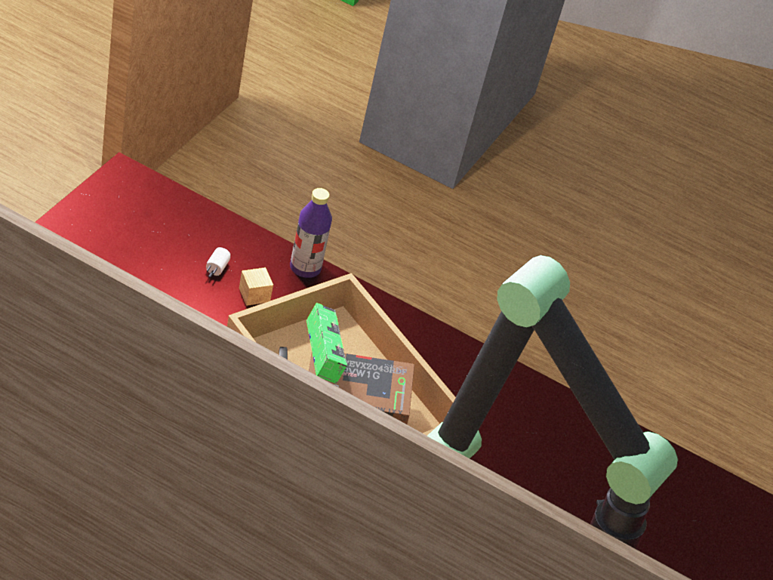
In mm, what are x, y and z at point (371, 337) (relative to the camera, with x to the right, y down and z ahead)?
(-28, 87, 2794)

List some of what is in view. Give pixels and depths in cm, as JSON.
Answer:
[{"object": "box", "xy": [326, 343], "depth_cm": 259.2}, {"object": "plug", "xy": [217, 261], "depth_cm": 282.5}]

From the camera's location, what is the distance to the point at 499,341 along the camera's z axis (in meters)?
2.23

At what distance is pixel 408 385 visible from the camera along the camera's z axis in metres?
2.62

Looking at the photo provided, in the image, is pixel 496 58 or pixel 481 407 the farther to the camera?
pixel 496 58

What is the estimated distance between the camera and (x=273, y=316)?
8.973 feet

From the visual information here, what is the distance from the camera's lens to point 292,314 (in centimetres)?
276.6

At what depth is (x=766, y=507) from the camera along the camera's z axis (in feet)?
8.84

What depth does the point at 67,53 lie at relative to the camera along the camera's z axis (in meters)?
4.40

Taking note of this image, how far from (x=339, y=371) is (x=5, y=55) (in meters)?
2.19

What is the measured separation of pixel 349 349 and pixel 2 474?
66.4 cm

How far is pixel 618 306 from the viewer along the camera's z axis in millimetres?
4077

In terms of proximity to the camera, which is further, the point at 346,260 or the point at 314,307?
the point at 346,260

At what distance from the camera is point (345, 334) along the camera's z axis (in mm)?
2795

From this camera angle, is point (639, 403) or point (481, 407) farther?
point (639, 403)

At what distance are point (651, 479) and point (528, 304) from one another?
1.006 feet

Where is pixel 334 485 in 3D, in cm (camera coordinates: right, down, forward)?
(-6.9, 26.1, 204.1)

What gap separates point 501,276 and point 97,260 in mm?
2154
